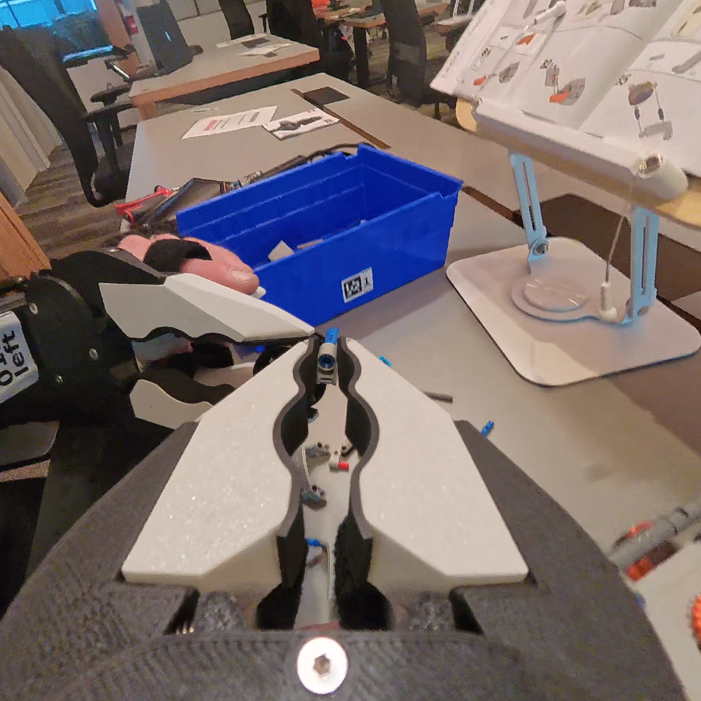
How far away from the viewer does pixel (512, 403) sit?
366 millimetres
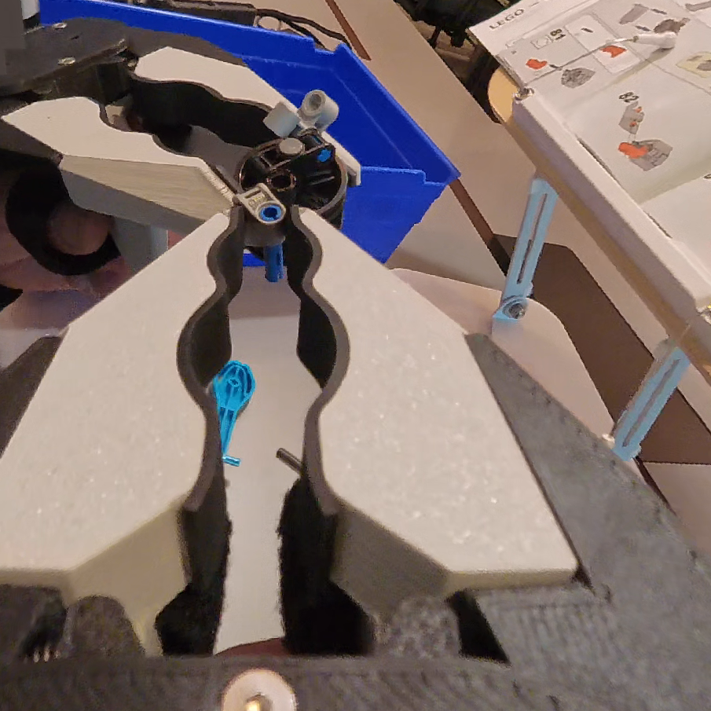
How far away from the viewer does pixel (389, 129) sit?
522 millimetres
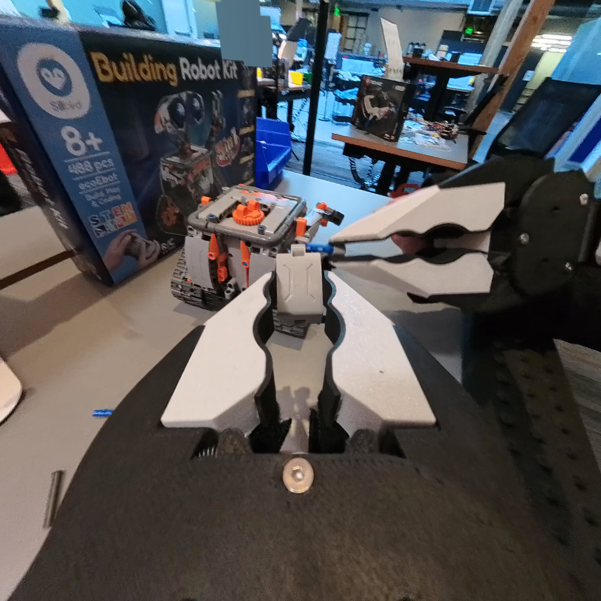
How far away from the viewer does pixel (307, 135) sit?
1388 millimetres
